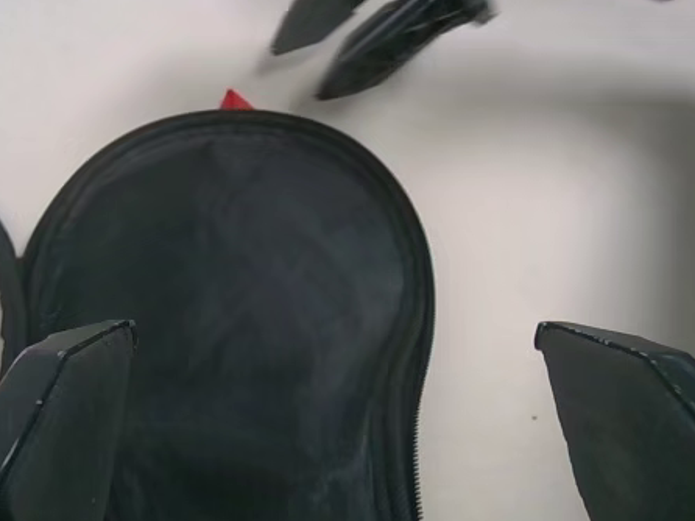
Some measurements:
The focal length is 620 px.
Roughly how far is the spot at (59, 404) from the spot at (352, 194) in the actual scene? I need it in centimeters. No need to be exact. about 23 centimeters
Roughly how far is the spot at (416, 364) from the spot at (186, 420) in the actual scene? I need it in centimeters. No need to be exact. about 9 centimeters
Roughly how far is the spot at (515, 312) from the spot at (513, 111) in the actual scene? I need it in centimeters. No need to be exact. about 13 centimeters
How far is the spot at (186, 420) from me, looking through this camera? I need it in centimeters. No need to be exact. about 22 centimeters
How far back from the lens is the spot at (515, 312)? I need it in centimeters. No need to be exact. about 26 centimeters
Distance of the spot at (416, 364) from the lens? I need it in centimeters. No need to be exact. about 24 centimeters
